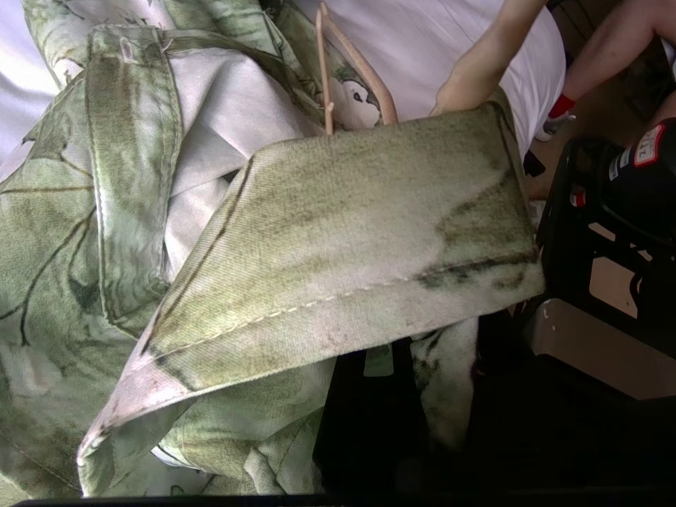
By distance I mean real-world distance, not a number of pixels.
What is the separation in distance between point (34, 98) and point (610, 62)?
1.200 m

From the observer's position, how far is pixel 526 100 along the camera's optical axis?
42.1 cm

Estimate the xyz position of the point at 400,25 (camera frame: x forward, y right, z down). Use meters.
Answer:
(0.358, 0.048, -0.178)

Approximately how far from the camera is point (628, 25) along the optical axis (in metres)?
0.979

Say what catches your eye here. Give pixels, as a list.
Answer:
- hanger [324,70]
- shirt [316,232]

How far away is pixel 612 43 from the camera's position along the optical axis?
1.019 meters

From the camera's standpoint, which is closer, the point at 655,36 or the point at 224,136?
the point at 224,136

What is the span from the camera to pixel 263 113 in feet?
0.503

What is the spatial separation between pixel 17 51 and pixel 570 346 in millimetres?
370

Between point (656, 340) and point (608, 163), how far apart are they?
164 millimetres

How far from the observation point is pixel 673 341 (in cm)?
35.7

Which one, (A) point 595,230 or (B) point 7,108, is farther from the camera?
(A) point 595,230

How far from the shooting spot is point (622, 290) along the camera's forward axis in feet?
1.229

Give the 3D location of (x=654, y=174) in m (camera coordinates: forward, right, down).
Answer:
(0.354, 0.256, -0.064)

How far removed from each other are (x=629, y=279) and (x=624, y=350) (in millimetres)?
78

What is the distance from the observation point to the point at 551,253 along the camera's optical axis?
0.369 metres

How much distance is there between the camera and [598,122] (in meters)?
1.420

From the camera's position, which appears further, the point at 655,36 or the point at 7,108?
the point at 655,36
